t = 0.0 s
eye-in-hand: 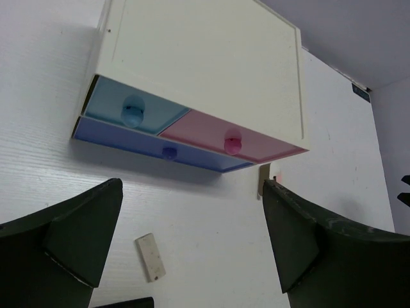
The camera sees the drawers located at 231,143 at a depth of 0.272 metres.
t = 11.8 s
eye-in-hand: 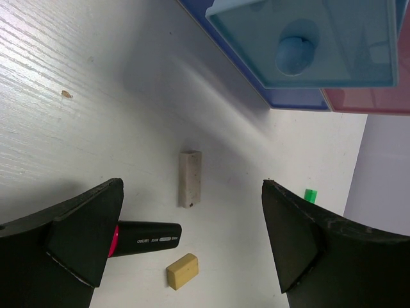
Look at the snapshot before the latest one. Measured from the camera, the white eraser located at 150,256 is 0.308 metres away.
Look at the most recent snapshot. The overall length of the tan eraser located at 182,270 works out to 0.037 metres.
